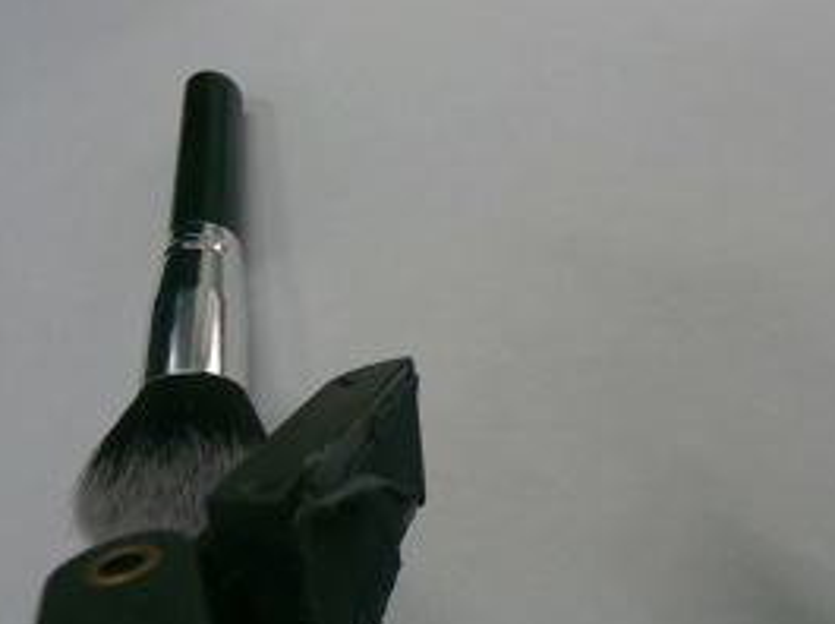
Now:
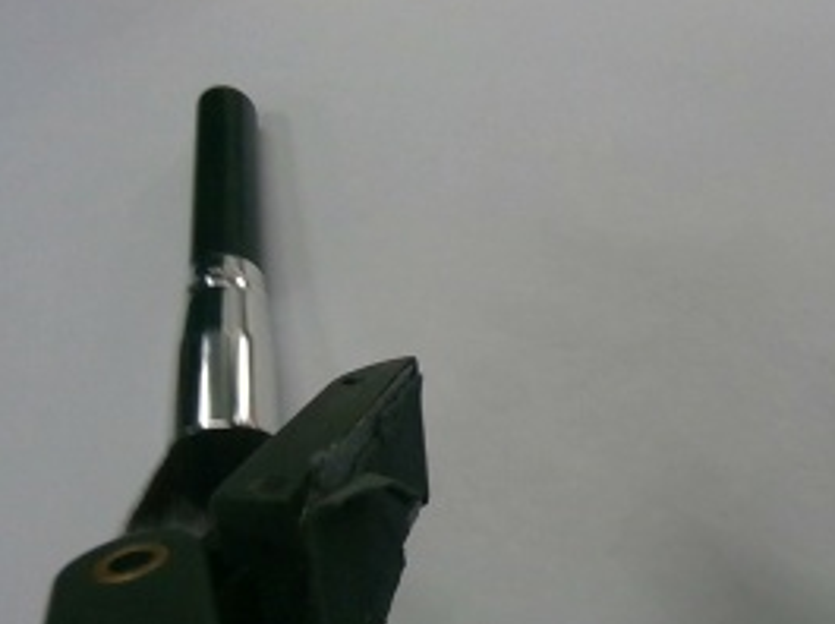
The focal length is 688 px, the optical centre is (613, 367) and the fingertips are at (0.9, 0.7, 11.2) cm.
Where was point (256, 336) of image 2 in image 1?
[229, 296]
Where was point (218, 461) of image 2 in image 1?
[184, 404]
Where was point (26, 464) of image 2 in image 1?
[6, 420]
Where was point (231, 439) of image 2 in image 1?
[198, 386]
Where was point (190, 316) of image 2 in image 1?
[166, 275]
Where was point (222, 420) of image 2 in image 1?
[190, 369]
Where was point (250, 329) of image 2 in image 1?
[224, 289]
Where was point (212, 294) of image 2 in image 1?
[189, 256]
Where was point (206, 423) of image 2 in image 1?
[174, 371]
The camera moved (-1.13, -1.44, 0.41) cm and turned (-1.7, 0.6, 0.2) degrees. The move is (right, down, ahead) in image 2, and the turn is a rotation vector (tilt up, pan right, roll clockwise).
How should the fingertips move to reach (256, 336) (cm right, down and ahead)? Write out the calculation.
Match in image 1: (229, 296)
Lens distortion: small
Without the rotation = (229, 296) rotated by (1.7, -0.6, -0.2) degrees = (218, 276)
Disparity in y = 276 - 336 = -60 px
Pixels from centre = 276 - 367 = -91 px
Depth = (focal length * move down - pixels from centre * move ahead) / disparity = (688 * (-1.44) - (-91) * 0.41) / (-60) = (-990.72 - (-37.31)) / (-60) = -953.41 / (-60) = 15.9 cm
Right of the camera = (x - centre x) * depth / focal length = (256 - 613) * 15.9 / 688 = -8.3 cm
Down from the camera = (y - centre y) * depth / focal length = (336 - 367) * 15.9 / 688 = -0.7 cm
Offset = (right, down, depth) - fingertips = (-8.3, -0.7, 15.9) - (0.9, 0.7, 11.2) = (-9.2, -1.4, 4.7) cm
Between the fingers? no
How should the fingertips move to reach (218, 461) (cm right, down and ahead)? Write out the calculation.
Match in image 1: (184, 404)
Lens distortion: small
Without the rotation = (184, 404) rotated by (1.7, -0.6, -0.2) degrees = (175, 385)
Disparity in y = 385 - 461 = -76 px
Pixels from centre = 385 - 367 = 18 px
Depth = (focal length * move down - pixels from centre * move ahead) / disparity = (688 * (-1.44) - 18 * 0.41) / (-76) = (-990.72 - 7.38) / (-76) = -998.1 / (-76) = 13.1 cm
Right of the camera = (x - centre x) * depth / focal length = (218 - 613) * 13.1 / 688 = -7.5 cm
Down from the camera = (y - centre y) * depth / focal length = (461 - 367) * 13.1 / 688 = 1.8 cm
Offset = (right, down, depth) - fingertips = (-7.5, 1.8, 13.1) - (0.9, 0.7, 11.2) = (-8.4, 1.1, 1.9) cm
Between the fingers? no
